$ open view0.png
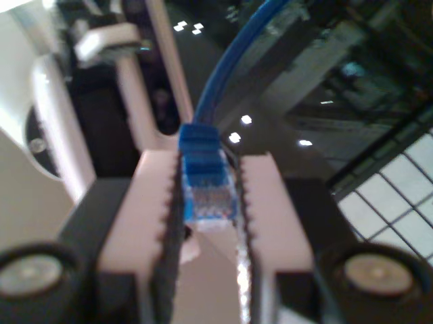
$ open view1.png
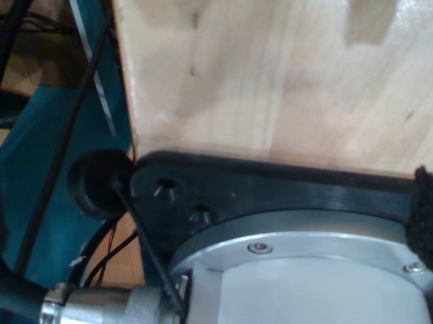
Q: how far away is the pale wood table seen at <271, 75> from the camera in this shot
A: It's roughly 0.10 m from the lens.
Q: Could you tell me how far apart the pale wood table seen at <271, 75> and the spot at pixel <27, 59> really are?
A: Somewhere around 1.01 m.
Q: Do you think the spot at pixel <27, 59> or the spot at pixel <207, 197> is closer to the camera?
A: Closer: the spot at pixel <207, 197>
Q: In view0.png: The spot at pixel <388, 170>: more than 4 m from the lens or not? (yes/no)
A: No
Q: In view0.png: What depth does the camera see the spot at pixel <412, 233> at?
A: Estimated at 2.30 m.
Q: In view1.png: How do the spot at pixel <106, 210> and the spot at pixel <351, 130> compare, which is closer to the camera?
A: I'd say the spot at pixel <351, 130>.
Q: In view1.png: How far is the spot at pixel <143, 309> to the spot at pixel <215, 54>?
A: Close to 0.09 m.
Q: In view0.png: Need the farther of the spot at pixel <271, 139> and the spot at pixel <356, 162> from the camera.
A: I think the spot at pixel <271, 139>.
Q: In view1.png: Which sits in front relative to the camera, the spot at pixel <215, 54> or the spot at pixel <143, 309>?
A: Looks like the spot at pixel <215, 54>.
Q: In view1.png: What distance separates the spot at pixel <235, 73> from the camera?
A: Close to 0.10 m.
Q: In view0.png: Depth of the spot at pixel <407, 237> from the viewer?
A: Approximately 2.32 m.
